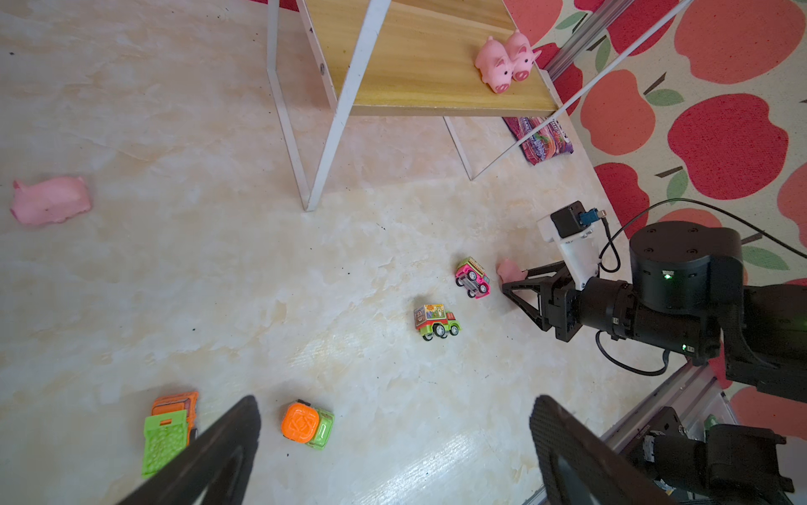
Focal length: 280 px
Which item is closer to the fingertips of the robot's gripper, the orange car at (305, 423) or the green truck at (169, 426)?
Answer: The orange car
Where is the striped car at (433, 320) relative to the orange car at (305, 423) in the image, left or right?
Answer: Right
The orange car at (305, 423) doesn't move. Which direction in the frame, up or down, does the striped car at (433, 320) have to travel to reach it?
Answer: Down
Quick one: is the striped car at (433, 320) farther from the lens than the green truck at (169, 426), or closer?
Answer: Farther
